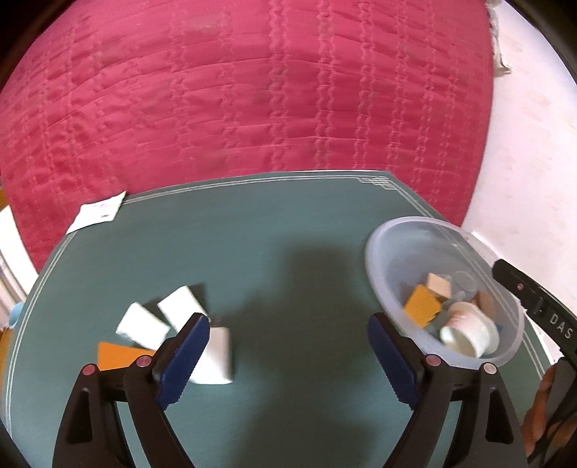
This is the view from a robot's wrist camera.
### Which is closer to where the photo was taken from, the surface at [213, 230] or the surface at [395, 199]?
The surface at [213, 230]

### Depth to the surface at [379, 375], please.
15.4 centimeters

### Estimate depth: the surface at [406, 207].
36.7 centimeters

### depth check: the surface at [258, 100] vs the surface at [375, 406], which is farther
The surface at [258, 100]

